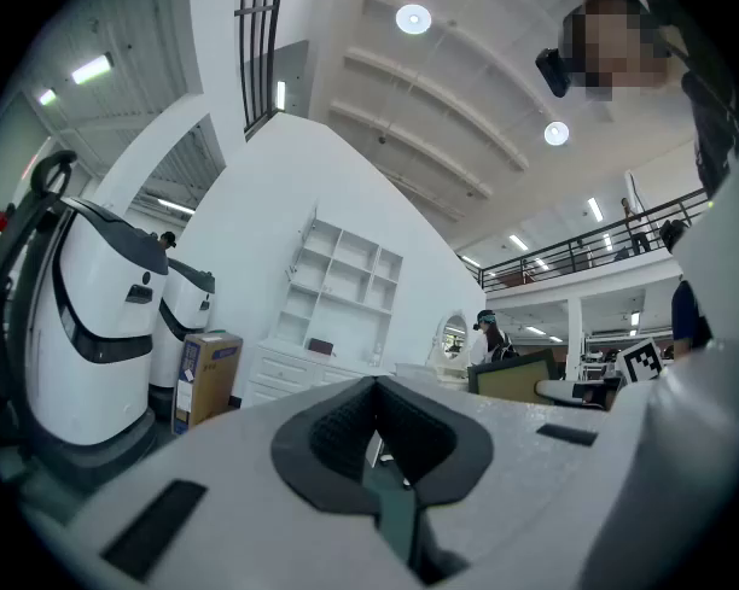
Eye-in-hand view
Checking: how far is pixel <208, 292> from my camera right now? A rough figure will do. About 1.1 m.
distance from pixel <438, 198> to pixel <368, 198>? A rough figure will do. About 4.5 m.
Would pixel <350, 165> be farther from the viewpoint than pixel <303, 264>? Yes.
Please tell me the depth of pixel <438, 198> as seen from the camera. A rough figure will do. About 5.4 m.
